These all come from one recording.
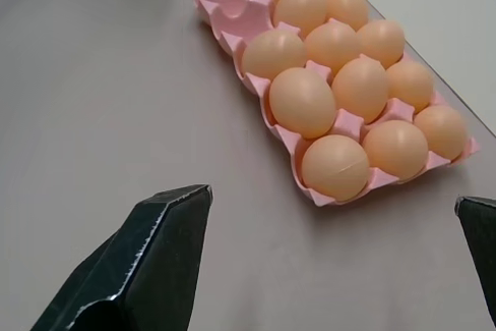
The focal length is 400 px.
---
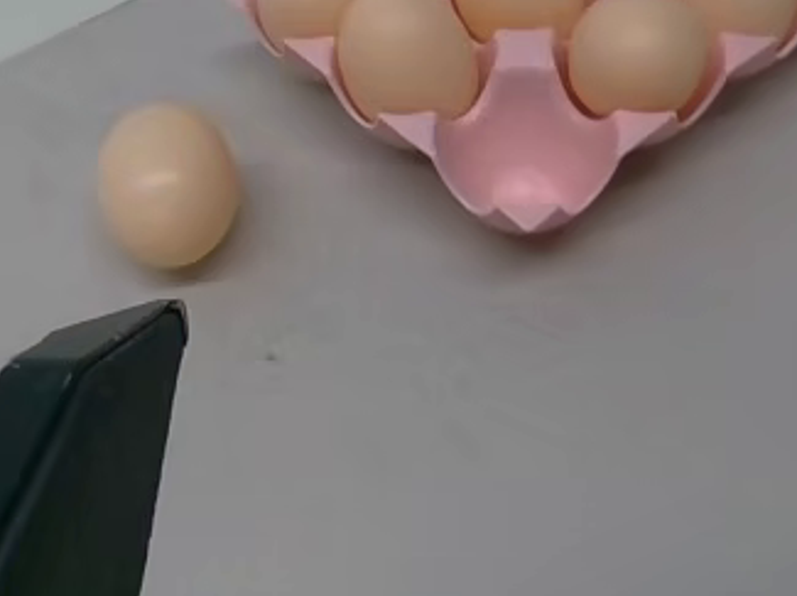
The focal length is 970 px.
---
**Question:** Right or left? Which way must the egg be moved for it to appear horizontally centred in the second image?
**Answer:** right

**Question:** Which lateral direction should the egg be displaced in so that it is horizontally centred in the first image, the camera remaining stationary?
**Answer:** left

